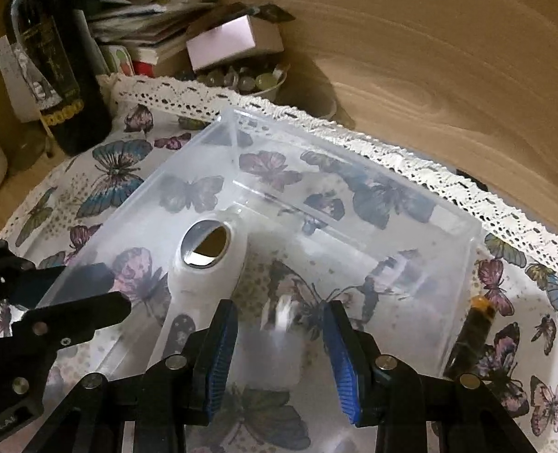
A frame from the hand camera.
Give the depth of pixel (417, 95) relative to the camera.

Roughly 9.8 inches

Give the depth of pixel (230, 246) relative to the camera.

Roughly 6.0 inches

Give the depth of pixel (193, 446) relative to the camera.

Roughly 4.7 inches

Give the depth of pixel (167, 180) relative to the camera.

Roughly 5.6 inches

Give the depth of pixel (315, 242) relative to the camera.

Roughly 7.9 inches

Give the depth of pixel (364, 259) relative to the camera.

Roughly 7.7 inches

